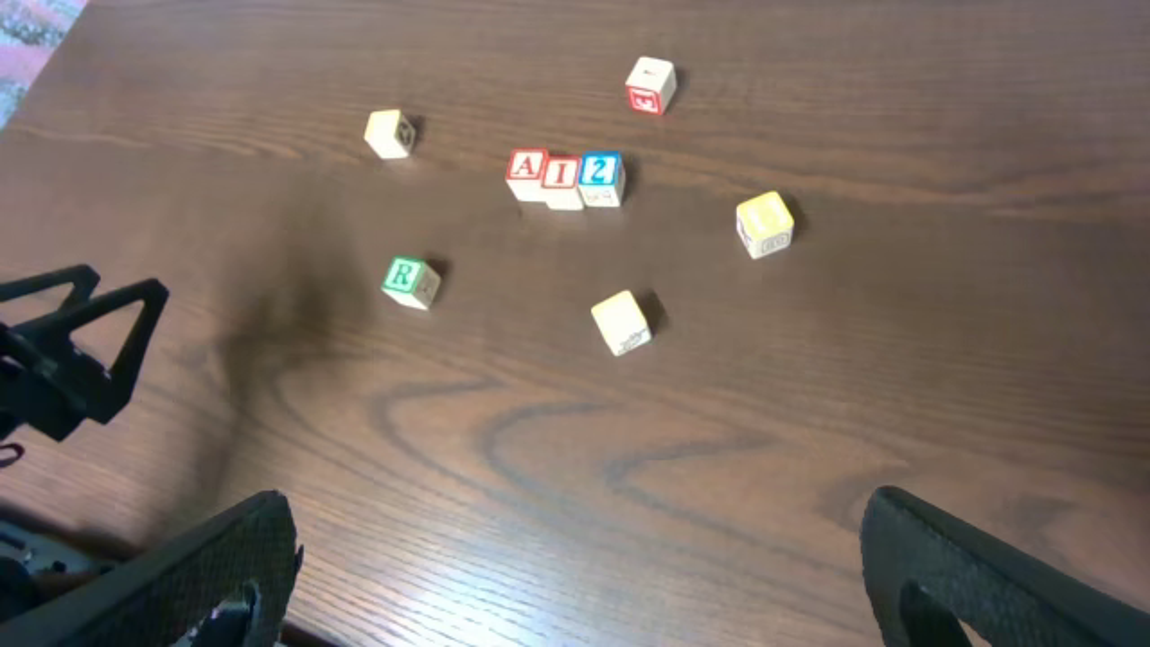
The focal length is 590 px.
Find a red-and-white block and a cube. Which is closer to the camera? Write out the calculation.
Red-and-white block: pixel (529, 159), depth ≈ 46.8 cm
Cube: pixel (764, 223), depth ≈ 39.6 cm
Depths: 39.6 < 46.8
Closer: cube
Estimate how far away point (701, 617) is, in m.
0.347
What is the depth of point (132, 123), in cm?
68.4
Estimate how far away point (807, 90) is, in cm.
45.8
